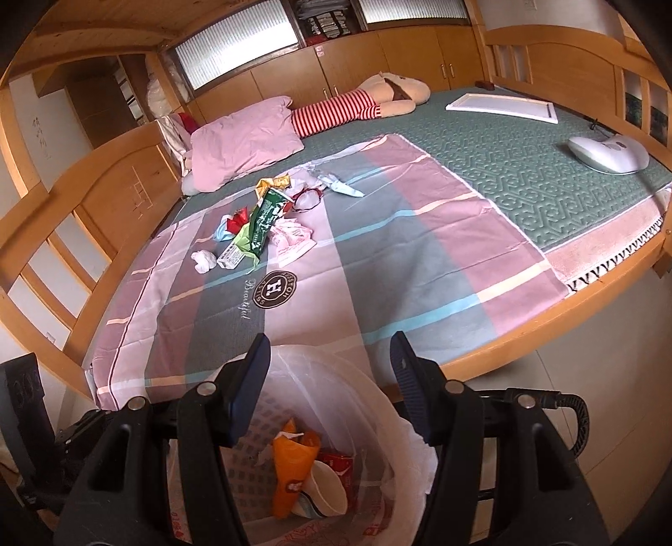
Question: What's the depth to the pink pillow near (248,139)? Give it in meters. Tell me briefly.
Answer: The depth of the pink pillow near (248,139) is 0.941 m.

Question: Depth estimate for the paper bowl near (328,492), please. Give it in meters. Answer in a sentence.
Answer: Looking through the camera, the paper bowl near (328,492) is about 0.244 m away.

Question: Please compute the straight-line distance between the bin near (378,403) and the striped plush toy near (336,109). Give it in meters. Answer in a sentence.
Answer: In the real scene, the bin near (378,403) and the striped plush toy near (336,109) are separated by 1.195 m, point to point.

